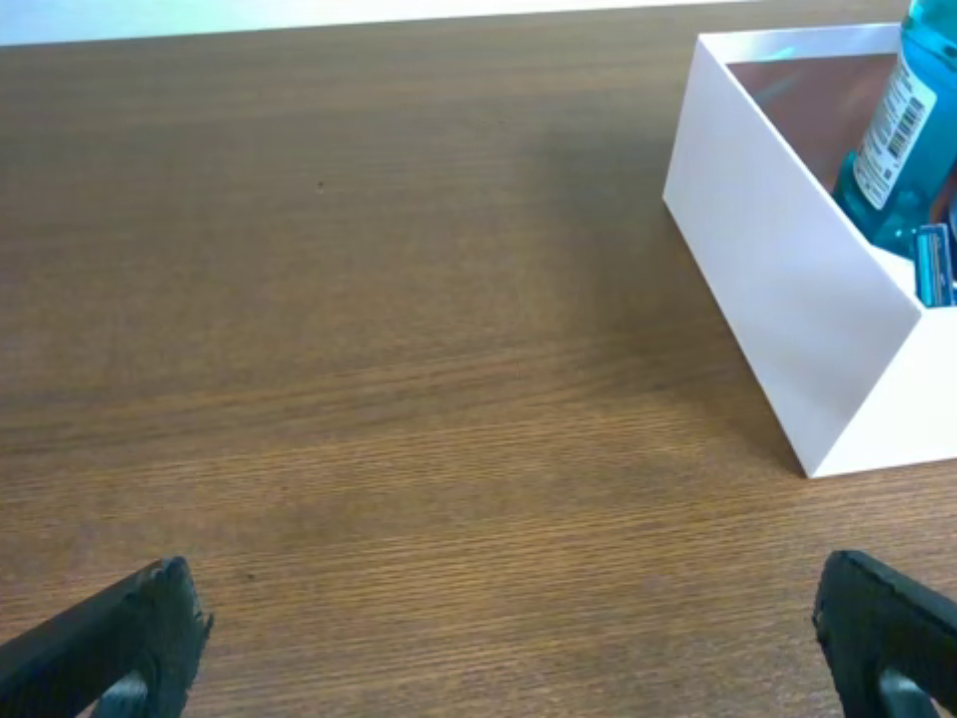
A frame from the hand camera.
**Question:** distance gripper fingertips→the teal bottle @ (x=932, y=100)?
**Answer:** Close to 27.7 centimeters.

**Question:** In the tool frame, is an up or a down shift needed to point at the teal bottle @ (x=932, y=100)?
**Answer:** You'd move up.

